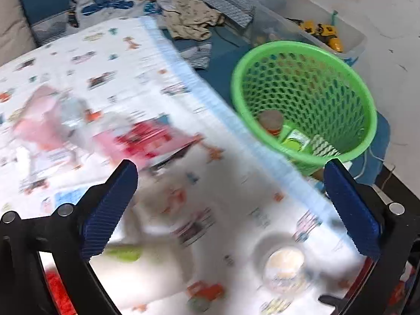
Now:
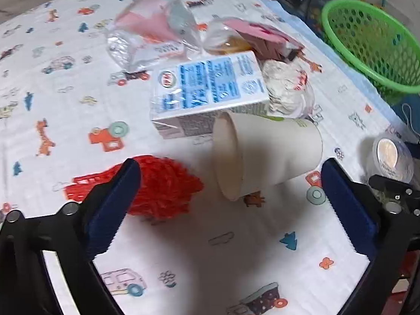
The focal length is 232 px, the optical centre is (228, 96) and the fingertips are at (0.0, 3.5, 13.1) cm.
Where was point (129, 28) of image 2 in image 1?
[25, 136]
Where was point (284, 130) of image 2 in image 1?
[133, 274]
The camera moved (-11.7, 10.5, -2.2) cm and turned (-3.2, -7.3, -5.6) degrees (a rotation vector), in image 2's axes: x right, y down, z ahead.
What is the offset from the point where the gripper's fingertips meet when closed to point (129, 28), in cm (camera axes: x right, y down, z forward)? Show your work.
In image 1: (25, 136)
Lens distortion: too large to triangulate
Estimated depth ≈ 27.0 cm
Right of the camera ≈ -12.7 cm
Down from the camera ≈ -8.8 cm
From the fingertips = (right, down, depth) - fingertips = (-12.7, -8.8, 27.0) - (0.0, 3.5, 13.1) = (-12.7, -12.3, 13.9) cm
Between the fingers? no
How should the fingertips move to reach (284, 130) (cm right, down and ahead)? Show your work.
In image 1: (133, 274)
Lens distortion: too large to triangulate
Estimated depth ≈ 17.4 cm
Right of the camera = (x - centre x) × depth / focal length = (284 - 228) × 17.4 / 232 = 4.2 cm
Down from the camera = (y - centre y) × depth / focal length = (130 - 96) × 17.4 / 232 = 2.5 cm
From the fingertips = (right, down, depth) - fingertips = (4.2, 2.5, 17.4) - (0.0, 3.5, 13.1) = (4.2, -1.0, 4.3) cm
Between the fingers? no
